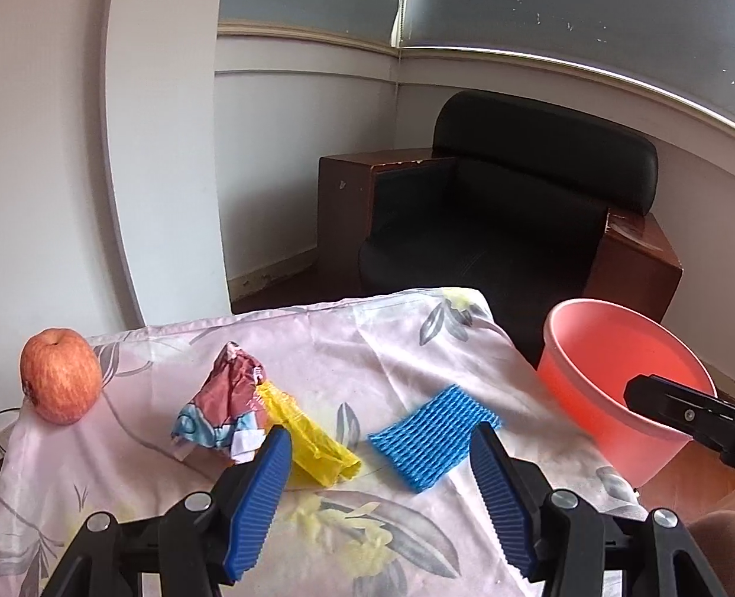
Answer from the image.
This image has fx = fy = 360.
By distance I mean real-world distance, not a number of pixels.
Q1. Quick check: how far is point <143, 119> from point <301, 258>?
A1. 93.7 cm

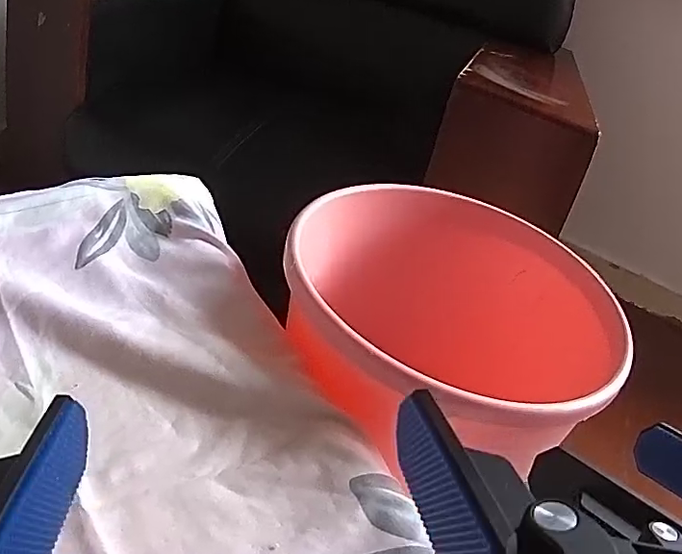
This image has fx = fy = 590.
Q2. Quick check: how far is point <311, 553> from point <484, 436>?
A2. 9.9 cm

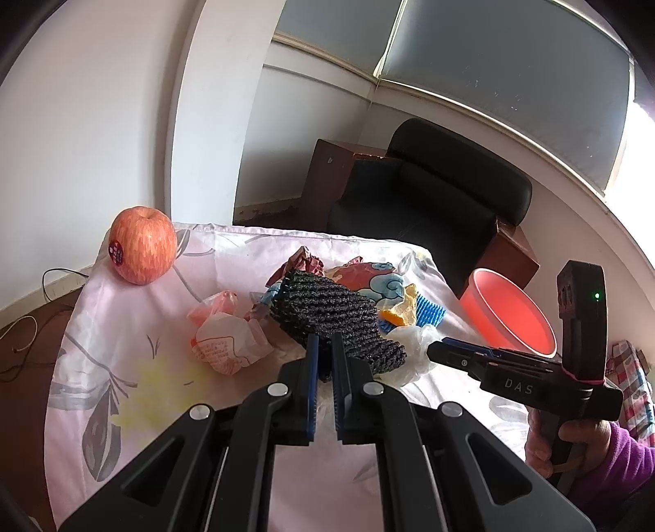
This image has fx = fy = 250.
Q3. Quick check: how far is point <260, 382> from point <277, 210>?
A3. 139.2 cm

